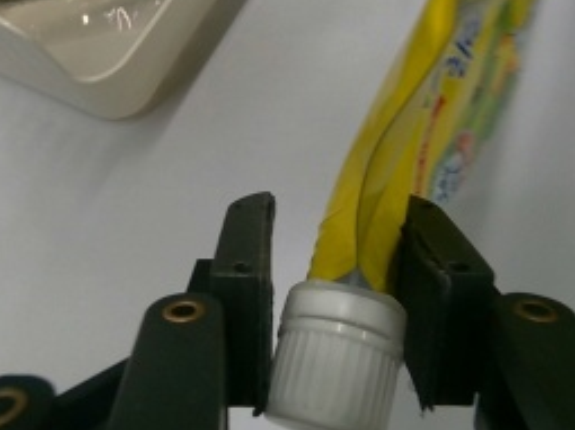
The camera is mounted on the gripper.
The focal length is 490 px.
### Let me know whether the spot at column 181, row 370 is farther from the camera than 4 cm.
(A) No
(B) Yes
B

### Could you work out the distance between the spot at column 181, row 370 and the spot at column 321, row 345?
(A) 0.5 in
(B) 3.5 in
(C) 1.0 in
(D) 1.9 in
C

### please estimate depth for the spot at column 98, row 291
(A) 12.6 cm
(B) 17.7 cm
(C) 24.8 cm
C

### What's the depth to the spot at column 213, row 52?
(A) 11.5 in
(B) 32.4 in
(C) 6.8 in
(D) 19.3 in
A

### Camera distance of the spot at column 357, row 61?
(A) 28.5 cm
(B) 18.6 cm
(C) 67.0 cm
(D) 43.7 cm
A

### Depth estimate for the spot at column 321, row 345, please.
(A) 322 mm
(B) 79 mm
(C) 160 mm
B

